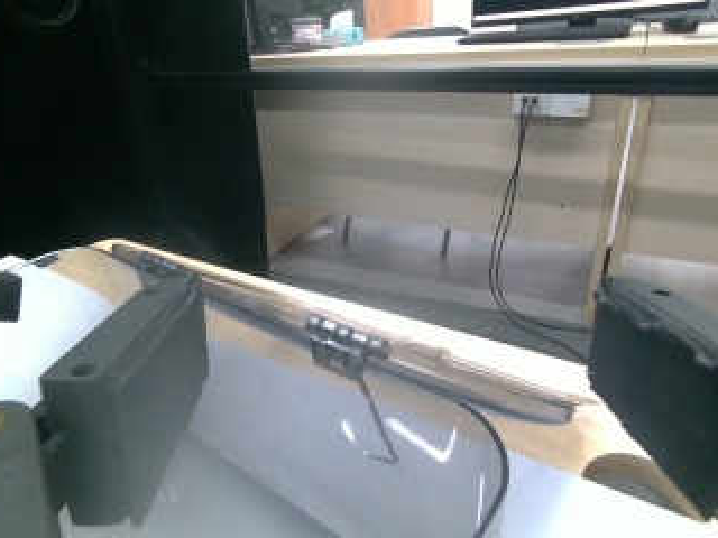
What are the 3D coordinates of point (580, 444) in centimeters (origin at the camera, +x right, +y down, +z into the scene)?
(11.4, 9.1, 25.2)

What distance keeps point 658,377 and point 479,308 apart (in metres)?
1.476

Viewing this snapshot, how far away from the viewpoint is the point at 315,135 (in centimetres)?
151.9

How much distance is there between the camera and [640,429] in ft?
0.277

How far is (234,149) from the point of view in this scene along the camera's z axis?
1.255 metres

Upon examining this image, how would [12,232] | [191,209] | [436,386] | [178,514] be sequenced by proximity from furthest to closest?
[191,209] → [12,232] → [178,514] → [436,386]

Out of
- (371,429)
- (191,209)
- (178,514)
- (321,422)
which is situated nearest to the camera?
(371,429)

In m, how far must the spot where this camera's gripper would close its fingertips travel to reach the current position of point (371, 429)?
0.068

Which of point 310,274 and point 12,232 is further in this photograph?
point 310,274

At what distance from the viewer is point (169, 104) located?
4.243ft

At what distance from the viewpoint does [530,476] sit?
0.709 feet

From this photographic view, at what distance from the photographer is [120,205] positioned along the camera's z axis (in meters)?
1.445

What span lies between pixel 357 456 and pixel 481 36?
143.6cm

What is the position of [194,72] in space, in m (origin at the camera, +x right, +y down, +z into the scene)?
(-0.402, -0.478, 1.177)

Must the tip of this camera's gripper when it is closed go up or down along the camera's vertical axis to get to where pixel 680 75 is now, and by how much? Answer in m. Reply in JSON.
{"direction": "up", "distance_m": 0.298}

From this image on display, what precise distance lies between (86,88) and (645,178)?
56.73 inches

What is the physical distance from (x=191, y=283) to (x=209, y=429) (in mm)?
184

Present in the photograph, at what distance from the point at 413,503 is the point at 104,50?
145.8cm

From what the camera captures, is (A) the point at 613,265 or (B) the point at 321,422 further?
(A) the point at 613,265

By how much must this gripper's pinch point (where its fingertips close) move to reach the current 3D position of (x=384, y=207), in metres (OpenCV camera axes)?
(0.072, -0.198, 1.404)

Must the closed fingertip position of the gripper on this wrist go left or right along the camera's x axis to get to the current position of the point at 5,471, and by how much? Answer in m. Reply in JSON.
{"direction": "left", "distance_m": 0.045}

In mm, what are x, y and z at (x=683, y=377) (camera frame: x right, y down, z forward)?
(49, 16, 73)

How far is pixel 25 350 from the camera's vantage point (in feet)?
0.761

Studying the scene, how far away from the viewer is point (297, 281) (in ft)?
5.840

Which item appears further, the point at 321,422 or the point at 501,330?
the point at 501,330

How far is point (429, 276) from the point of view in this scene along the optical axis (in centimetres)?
170.6

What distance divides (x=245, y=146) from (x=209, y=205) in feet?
0.849
